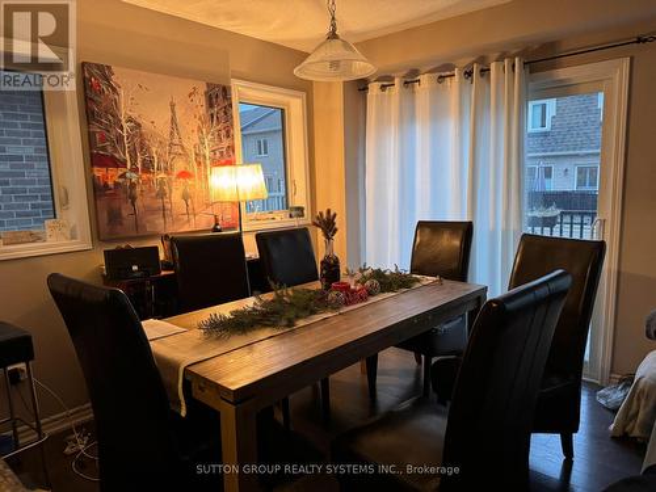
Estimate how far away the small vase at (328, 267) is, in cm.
229.9
